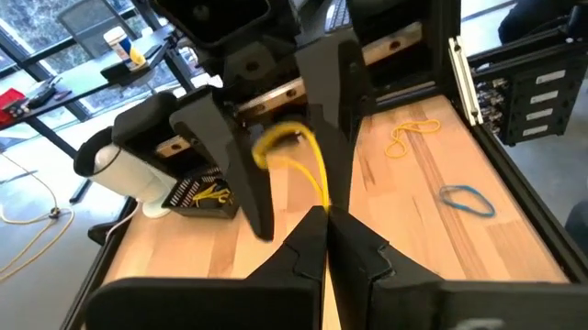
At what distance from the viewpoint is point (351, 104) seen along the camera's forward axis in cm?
16.0

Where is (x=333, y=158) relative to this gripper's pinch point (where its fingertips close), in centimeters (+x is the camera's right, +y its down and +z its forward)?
(0.6, -2.3, 1.9)

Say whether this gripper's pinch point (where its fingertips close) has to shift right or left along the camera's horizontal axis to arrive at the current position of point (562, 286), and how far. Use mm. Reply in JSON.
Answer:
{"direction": "right", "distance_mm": 22}

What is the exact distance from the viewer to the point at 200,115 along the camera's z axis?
154mm

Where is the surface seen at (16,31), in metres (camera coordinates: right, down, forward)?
(-2.788, -1.356, 2.933)

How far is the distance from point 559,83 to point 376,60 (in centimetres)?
62.5

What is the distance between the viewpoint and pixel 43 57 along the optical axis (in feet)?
10.169

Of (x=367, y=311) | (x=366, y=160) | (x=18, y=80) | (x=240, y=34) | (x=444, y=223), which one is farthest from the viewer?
(x=18, y=80)

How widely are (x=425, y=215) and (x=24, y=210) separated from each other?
359.6 cm

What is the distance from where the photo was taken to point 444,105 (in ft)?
1.873

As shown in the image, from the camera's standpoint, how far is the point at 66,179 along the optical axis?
2.876 meters

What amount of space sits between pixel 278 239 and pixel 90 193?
8.797 feet

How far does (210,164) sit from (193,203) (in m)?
0.440

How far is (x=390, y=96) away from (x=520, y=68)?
24.2cm

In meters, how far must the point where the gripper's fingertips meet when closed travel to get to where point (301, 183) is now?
0.453

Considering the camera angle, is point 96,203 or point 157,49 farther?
point 96,203

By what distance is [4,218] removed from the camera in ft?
9.080

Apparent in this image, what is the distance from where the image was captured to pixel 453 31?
498 millimetres

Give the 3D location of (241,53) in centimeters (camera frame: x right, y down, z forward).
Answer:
(-3.1, -6.3, 16.4)

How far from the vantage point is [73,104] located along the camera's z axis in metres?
3.337

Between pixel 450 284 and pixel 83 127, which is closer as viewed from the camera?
pixel 450 284

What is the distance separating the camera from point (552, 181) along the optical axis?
4.035 ft

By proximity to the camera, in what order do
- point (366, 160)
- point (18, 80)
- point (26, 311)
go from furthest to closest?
point (18, 80) > point (26, 311) > point (366, 160)

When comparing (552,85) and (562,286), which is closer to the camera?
(562,286)

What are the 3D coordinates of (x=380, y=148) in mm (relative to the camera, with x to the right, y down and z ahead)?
(156, -37, 552)

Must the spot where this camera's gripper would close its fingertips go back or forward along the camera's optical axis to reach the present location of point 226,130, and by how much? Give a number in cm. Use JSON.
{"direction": "forward", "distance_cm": 4.2}

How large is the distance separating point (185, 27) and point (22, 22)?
13.197ft
